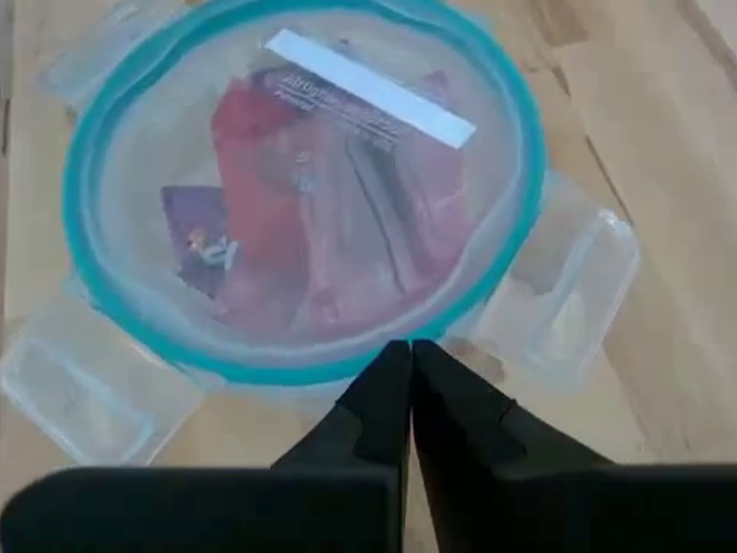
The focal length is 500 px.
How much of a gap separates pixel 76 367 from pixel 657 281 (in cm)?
26.6

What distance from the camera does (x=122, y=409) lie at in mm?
219

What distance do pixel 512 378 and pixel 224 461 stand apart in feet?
0.410

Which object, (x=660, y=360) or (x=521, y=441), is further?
(x=660, y=360)

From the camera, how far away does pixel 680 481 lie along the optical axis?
0.114 feet

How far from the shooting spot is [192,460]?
0.208m

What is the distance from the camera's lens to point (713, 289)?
0.712ft

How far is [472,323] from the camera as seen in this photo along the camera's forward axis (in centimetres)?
22.1

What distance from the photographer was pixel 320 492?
3.5 cm

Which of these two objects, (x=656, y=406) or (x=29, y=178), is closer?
(x=656, y=406)

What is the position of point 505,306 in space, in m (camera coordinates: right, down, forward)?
(0.061, 0.013, 0.222)

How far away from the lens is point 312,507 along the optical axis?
35 mm

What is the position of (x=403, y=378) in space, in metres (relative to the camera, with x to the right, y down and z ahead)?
(0.006, 0.017, 0.085)

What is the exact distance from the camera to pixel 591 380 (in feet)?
0.679

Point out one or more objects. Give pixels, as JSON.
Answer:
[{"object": "sweets", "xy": [315, 215]}]

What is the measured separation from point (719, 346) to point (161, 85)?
24.3 cm

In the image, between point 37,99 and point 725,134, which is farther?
point 37,99

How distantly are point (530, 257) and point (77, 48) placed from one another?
0.301 m
